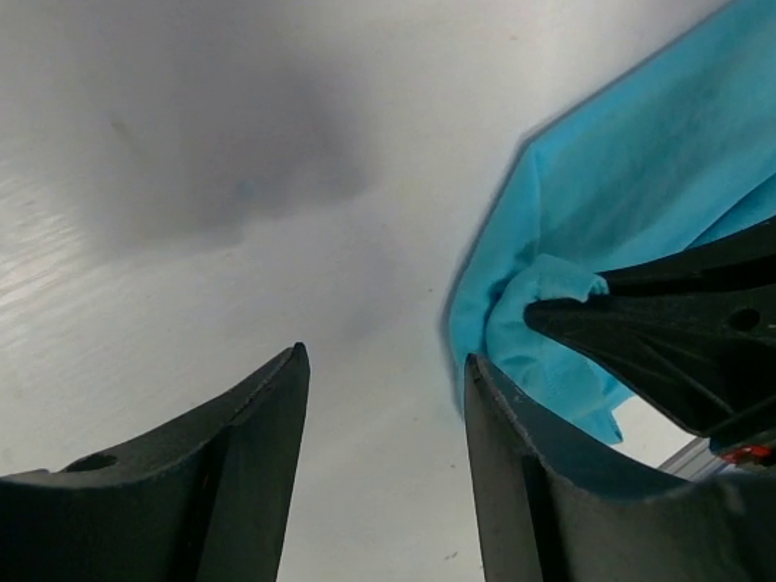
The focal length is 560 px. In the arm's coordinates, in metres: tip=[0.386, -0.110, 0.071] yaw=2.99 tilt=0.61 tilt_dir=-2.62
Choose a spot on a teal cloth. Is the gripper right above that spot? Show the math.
Teal cloth: at (743, 119)
Spot straight below the gripper: (308, 269)
Offset right in the image ≈ 0.217 m
Offset up in the image ≈ 0.032 m
Image right, in the arm's axes = (cos(yaw), sin(yaw)) = (cos(2.99), sin(2.99)) = (-0.989, 0.151)
Image up, in the arm's axes = (-sin(yaw), cos(yaw)) = (-0.151, -0.989)
Move = offset right · image right + offset up · image up = 0.217 · (-0.989, 0.151) + 0.032 · (-0.151, -0.989) = (-0.219, 0.001) m
Goal = tip + move = (0.386, -0.110) + (-0.219, 0.001) = (0.167, -0.109) m
Distance to move = √((-0.219)² + 0.001²) = 0.219 m
Lined up (within 0.02 m)? 0.219 ≥ 0.02, so no
